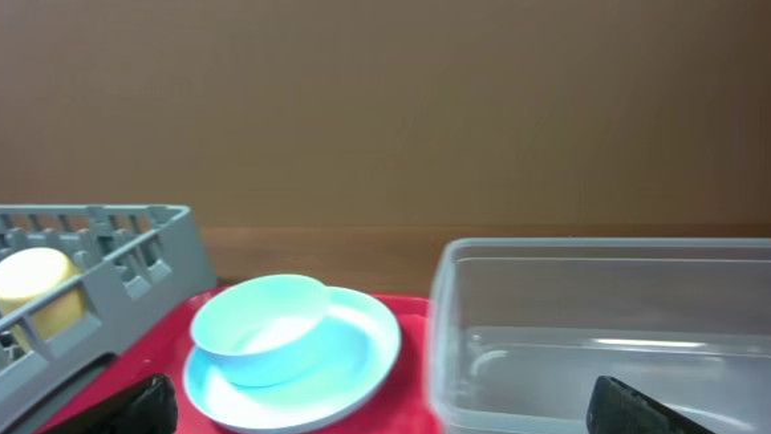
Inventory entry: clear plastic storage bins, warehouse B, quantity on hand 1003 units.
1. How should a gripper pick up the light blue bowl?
Gently pinch it by the rim
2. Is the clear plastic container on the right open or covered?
Open at the top
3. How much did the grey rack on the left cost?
The photo can't tell us what the rack cost.
4. Should the jaws be shifted right to match up with the light blue plate @ column 352, row 364? Write 1 for yes and 0 for no.
0
5. What's the sideways correction so the jaws line up with the yellow cup @ column 35, row 292?
About 0.308 m to the left, I think.
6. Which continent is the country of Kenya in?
Kenya is in Africa.
7. How far ahead of your fingertips is the light blue plate @ column 352, row 364, counting only the way the gripper faces?
About 0.212 m.
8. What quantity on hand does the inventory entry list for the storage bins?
The entry lists 1003 units on hand.
